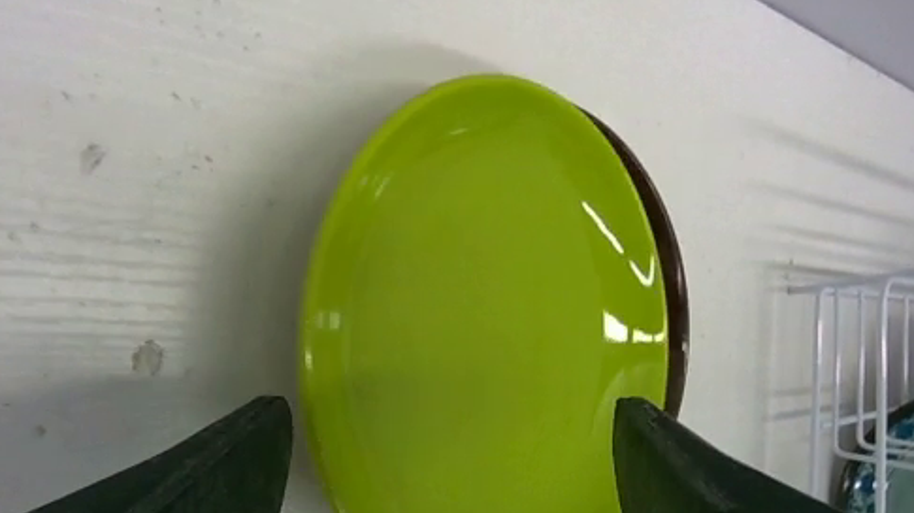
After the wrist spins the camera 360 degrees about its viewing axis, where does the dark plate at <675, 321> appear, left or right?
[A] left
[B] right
[B] right
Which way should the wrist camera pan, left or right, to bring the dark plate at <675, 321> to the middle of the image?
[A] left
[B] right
[B] right
